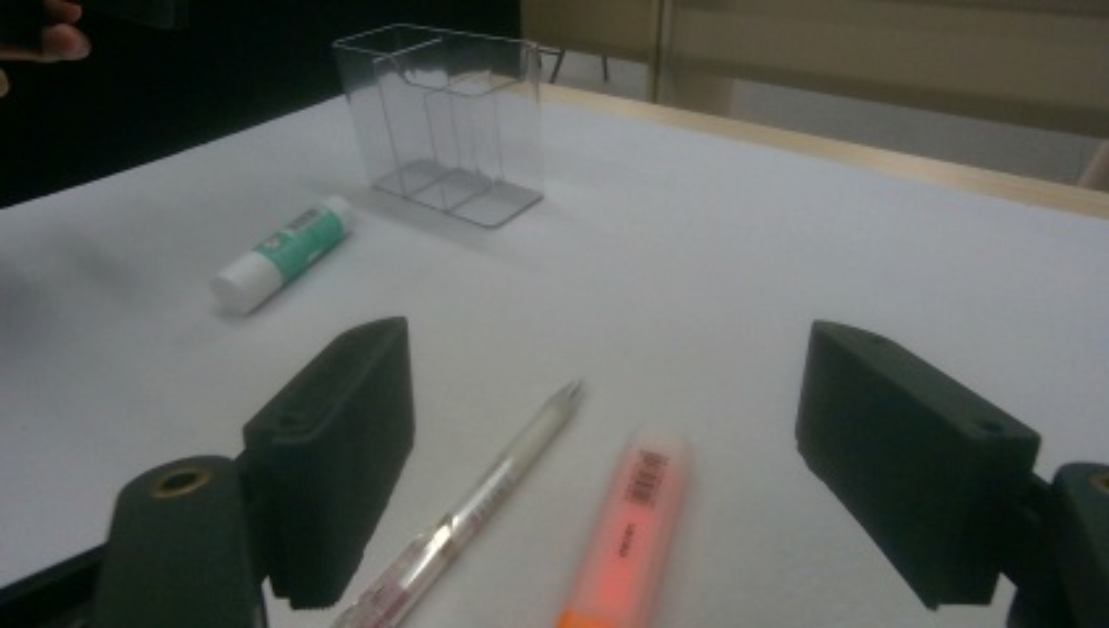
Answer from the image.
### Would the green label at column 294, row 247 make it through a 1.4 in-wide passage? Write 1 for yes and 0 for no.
1

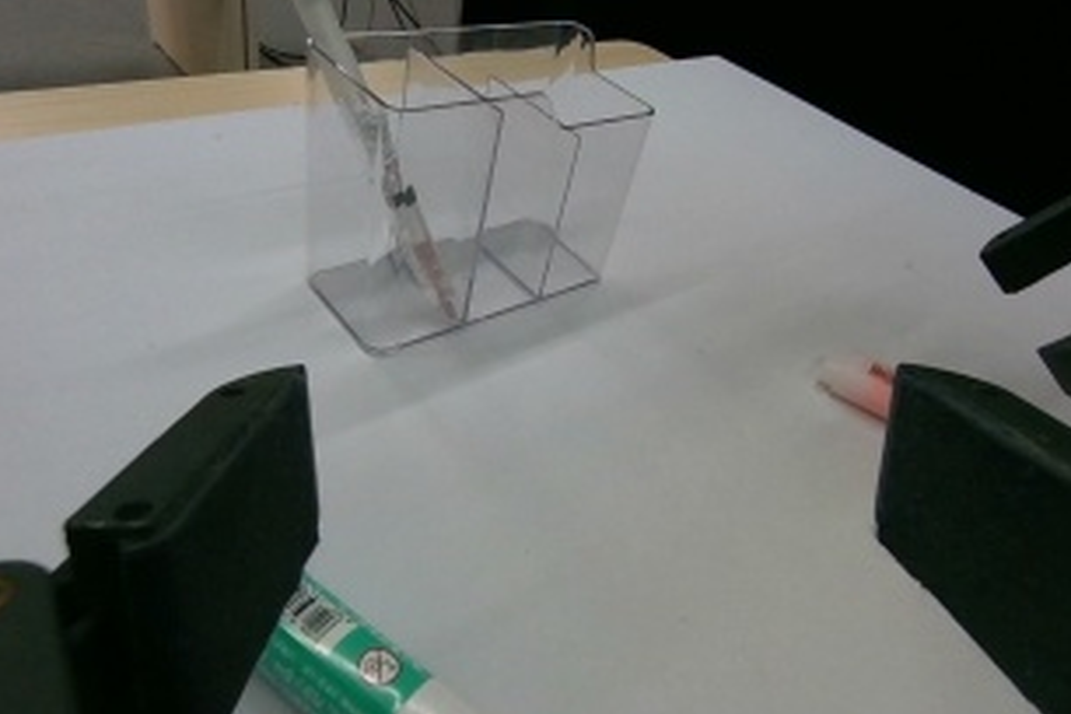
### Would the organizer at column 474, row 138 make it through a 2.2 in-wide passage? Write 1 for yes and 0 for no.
0

